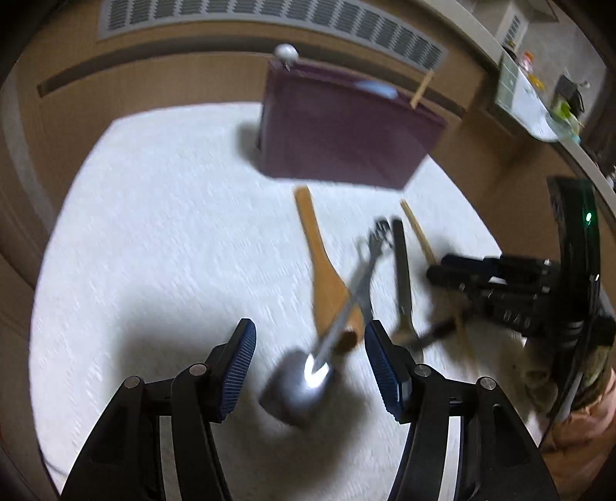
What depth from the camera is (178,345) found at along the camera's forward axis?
0.376 ft

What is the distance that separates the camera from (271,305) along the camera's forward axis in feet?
0.477

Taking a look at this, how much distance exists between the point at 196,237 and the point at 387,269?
0.494 ft

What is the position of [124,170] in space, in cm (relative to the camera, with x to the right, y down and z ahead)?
(-18.8, -9.2, 17.4)

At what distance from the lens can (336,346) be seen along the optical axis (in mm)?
138

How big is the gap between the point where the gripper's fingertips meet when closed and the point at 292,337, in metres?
0.016

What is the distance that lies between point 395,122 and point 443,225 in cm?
14.0

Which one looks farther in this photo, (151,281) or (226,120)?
(226,120)

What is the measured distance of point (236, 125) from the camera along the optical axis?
26.1cm

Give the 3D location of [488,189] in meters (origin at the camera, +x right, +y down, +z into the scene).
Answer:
(0.698, -0.276, 0.694)

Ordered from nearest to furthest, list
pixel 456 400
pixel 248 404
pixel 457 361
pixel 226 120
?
pixel 456 400 → pixel 248 404 → pixel 457 361 → pixel 226 120

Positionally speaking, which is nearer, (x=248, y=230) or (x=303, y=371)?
(x=303, y=371)

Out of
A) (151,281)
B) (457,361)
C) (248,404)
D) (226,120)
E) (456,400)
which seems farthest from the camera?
(226,120)

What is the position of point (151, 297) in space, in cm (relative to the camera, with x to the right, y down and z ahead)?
(-9.8, 2.3, 12.4)

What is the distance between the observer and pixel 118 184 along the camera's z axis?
0.535 feet

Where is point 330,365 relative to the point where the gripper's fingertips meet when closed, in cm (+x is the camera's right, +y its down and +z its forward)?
(1.4, 2.8, 0.2)

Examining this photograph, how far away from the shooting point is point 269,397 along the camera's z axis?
0.113 meters

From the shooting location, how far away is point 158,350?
10.9cm

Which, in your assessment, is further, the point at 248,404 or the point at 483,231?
the point at 483,231

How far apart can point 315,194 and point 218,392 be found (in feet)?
0.615

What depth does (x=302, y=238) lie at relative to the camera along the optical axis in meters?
0.183

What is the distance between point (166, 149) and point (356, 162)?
0.204m

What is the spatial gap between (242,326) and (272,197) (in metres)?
0.129

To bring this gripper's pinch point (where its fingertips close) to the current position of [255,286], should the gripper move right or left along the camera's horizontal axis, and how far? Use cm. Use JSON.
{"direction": "left", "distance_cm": 3.4}

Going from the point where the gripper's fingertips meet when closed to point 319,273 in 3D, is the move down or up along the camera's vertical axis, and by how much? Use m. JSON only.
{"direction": "up", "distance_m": 0.026}

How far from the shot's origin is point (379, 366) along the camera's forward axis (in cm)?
9.1

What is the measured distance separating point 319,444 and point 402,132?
0.256 meters
